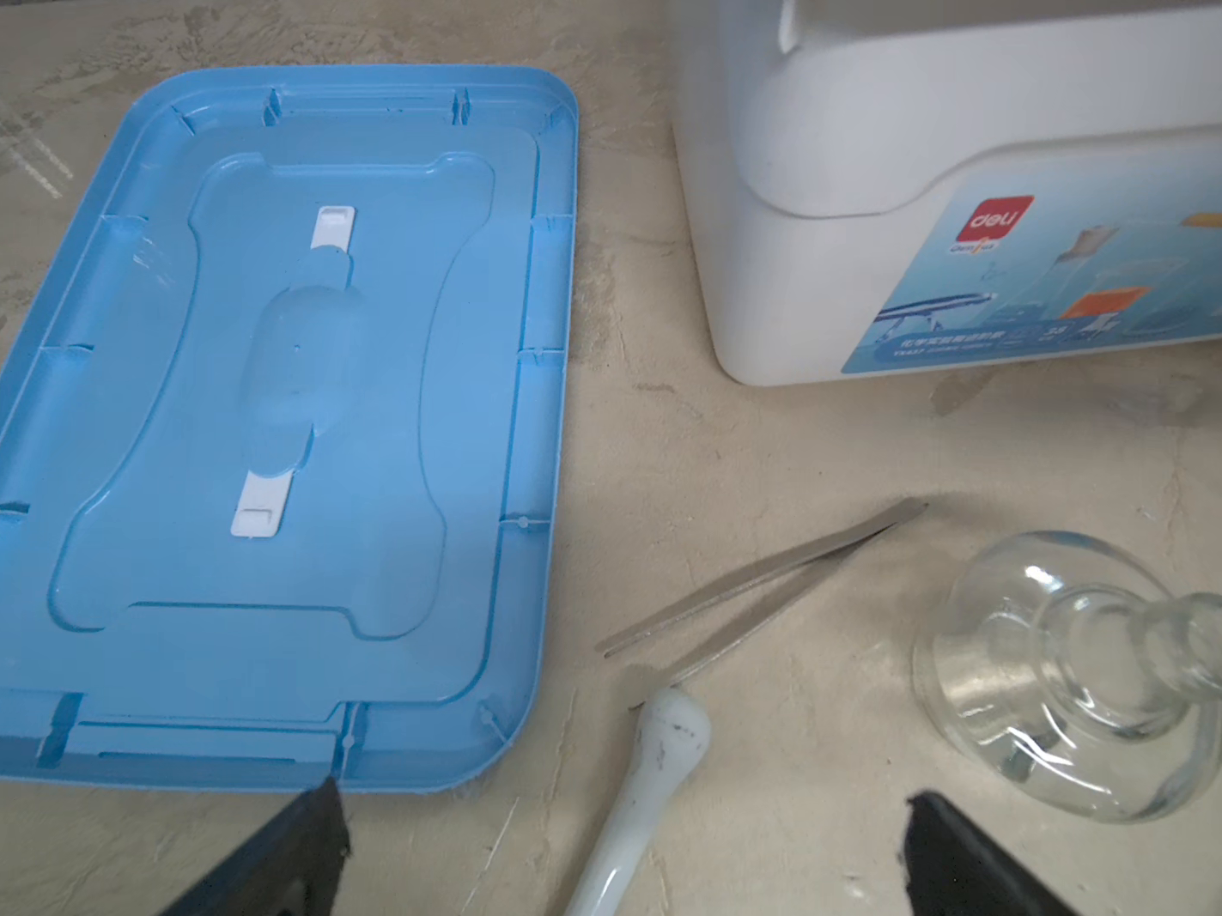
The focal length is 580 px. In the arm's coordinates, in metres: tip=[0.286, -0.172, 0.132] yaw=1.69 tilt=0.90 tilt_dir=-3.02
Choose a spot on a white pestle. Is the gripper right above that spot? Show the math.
White pestle: pixel (623, 856)
Going straight down, the gripper lands at: (618, 807)
Gap right in the picture ≈ 0.001 m
Gap up in the picture ≈ -0.013 m
Picture right, in the arm's axes = (cos(yaw), sin(yaw)) = (cos(1.69), sin(1.69)) = (-0.119, 0.993)
Picture up, in the arm's axes = (-sin(yaw), cos(yaw)) = (-0.993, -0.119)
Move = gap right × picture right + gap up × picture up = 0.001 × (-0.119, 0.993) + (-0.013) × (-0.993, -0.119) = (0.013, 0.003) m
Target = tip + move = (0.286, -0.172) + (0.013, 0.003) = (0.299, -0.169) m
Distance to move = √(0.013² + 0.003²) = 0.013 m
Lined up (within 0.02 m)? 0.013 < 0.02, so yes
